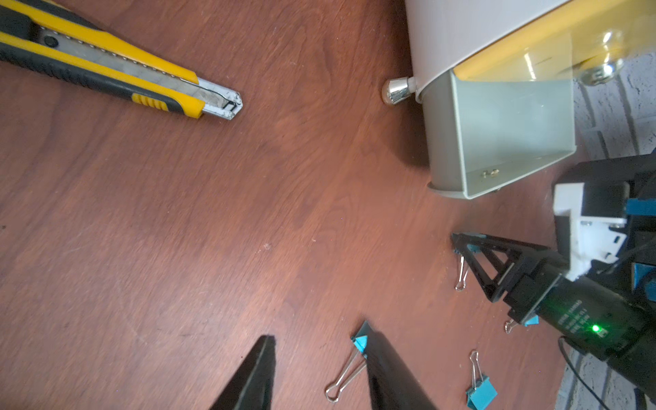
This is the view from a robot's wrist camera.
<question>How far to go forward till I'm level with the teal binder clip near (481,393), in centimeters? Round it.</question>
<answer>The along-axis distance from the fingertips to the teal binder clip near (481,393) works out to 14 centimeters.</answer>
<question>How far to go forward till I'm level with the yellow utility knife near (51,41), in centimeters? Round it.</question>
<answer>The along-axis distance from the fingertips to the yellow utility knife near (51,41) works out to 9 centimeters.</answer>
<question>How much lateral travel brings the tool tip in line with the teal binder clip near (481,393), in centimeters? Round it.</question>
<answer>Centering the tool tip on the teal binder clip near (481,393) calls for a sideways translation of 25 centimeters to the right.</answer>
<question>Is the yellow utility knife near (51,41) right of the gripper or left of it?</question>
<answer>Relative to the end effector, the yellow utility knife near (51,41) falls on the left.</answer>
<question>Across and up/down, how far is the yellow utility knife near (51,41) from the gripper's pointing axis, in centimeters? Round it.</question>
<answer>Aligning the claw with the yellow utility knife near (51,41) in the tool frame takes 15 centimeters to the left and 11 centimeters up.</answer>
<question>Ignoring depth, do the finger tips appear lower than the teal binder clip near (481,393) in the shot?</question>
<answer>No.</answer>
